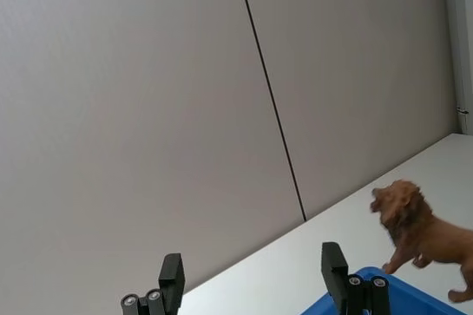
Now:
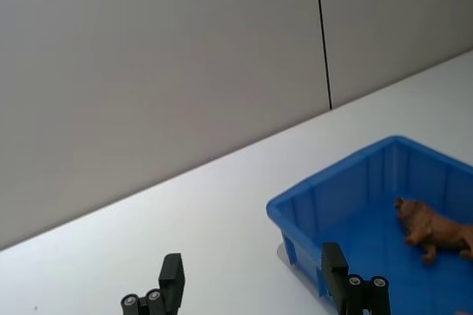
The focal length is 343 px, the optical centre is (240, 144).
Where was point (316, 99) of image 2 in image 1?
[289, 211]
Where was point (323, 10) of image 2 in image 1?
[283, 130]
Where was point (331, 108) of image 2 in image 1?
[305, 219]
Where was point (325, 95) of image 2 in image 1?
[297, 208]
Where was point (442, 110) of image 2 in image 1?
hidden
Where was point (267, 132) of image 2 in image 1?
[242, 253]
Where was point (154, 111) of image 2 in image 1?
[119, 251]
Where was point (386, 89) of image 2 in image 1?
[357, 194]
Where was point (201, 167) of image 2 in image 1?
hidden
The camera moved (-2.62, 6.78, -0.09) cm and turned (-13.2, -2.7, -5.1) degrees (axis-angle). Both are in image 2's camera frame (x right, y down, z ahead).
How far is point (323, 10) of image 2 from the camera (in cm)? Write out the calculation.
In image 1: (283, 130)
Lens distortion: small
With the camera's turn undone = (283, 130) rotated by (13.2, 2.7, 5.1) degrees = (306, 53)
Shift in y = 53 − 10 = 43 px
Pixels from centre = 53 − 144 = -91 px
Depth = (focal length × move down − pixels from centre × move ahead) / shift = (343 × 6.78 − (-91) × (-0.09)) / 43 = (2325.54 − 8.19) / 43 = 2317.35 / 43 = 53.9 cm
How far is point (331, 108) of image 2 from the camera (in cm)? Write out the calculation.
In image 1: (305, 219)
Lens distortion: small
With the camera's turn undone = (305, 219) rotated by (13.2, 2.7, 5.1) degrees = (317, 145)
Shift in y = 145 − 108 = 37 px
Pixels from centre = 145 − 144 = 1 px
Depth = (focal length × move down − pixels from centre × move ahead) / shift = (343 × 6.78 − 1 × (-0.09)) / 37 = (2325.54 − (-0.09)) / 37 = 2325.63 / 37 = 62.9 cm
